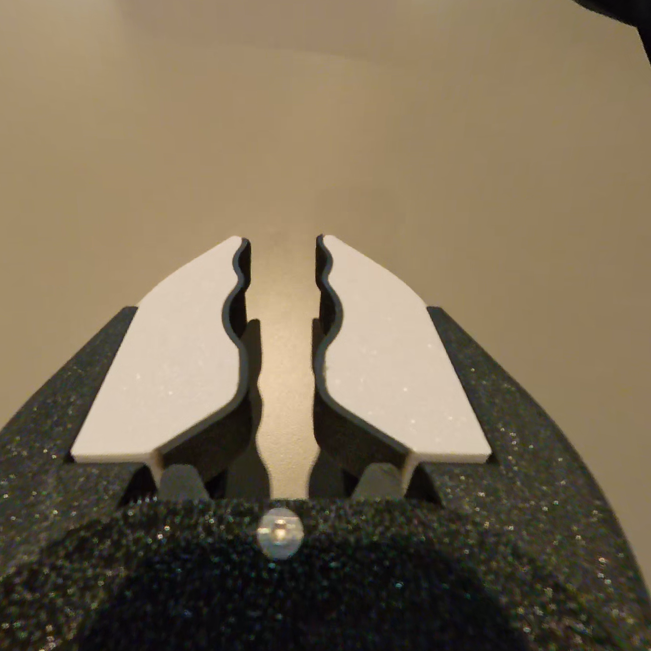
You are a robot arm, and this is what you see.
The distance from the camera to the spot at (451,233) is 21 centimeters.
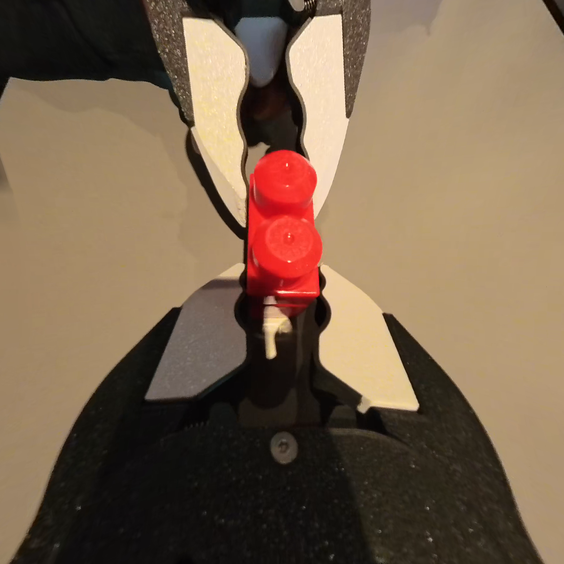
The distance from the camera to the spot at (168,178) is 18 centimeters.
